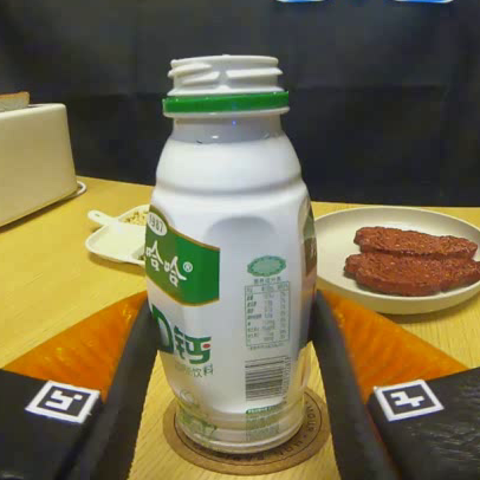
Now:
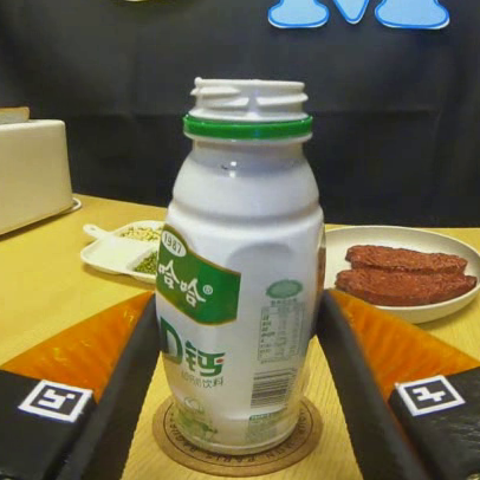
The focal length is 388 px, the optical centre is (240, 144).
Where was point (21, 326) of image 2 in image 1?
[26, 325]
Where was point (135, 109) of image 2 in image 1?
[136, 88]
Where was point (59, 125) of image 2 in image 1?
[60, 109]
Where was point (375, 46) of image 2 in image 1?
[380, 20]
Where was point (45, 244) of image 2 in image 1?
[50, 232]
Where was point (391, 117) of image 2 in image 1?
[399, 93]
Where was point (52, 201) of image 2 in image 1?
[56, 186]
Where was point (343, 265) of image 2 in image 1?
[352, 249]
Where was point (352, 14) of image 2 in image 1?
out of view
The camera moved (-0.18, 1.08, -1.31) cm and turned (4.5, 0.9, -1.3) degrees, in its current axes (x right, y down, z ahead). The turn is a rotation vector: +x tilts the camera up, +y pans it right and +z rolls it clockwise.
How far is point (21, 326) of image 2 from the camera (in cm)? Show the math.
In image 1: (26, 325)
Lens distortion: too large to triangulate
Estimated depth ≈ 25.9 cm
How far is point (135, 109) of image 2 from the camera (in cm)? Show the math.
In image 1: (136, 88)
Lens distortion: too large to triangulate
Estimated depth ≈ 83.8 cm
